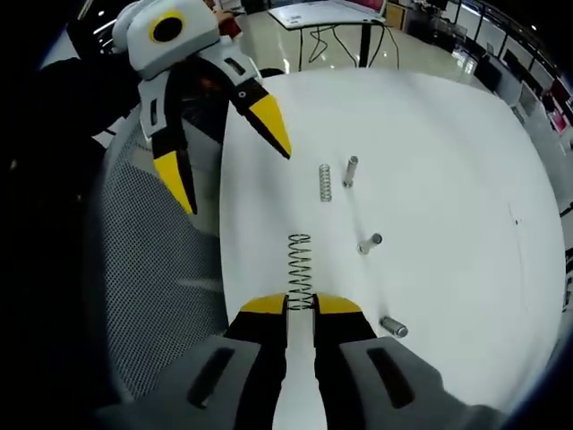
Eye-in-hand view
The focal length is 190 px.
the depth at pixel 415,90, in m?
0.334 m.
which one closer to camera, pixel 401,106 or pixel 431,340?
Pixel 431,340, I think.
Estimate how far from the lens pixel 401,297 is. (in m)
Roughly 0.195 m.
